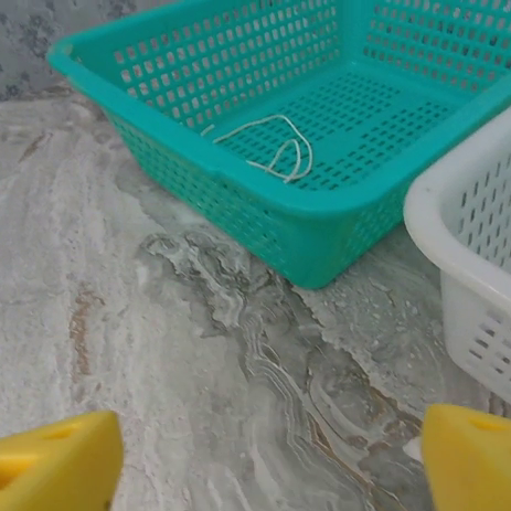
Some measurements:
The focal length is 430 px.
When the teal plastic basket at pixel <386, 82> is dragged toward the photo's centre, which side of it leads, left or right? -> left
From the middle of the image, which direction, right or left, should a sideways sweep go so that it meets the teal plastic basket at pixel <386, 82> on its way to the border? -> right
